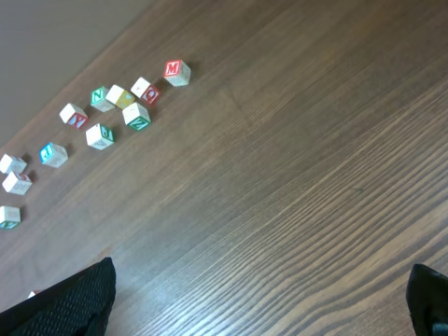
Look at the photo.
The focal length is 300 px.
1. Please report the distance between the lens and the pale wooden cube at pixel 12,163.
about 57.8 centimetres
2. In the real world, how wide is the numbered block at pixel 177,71?
about 4.4 centimetres
3. How far does the camera sit from the numbered block at pixel 177,71?
about 49.5 centimetres
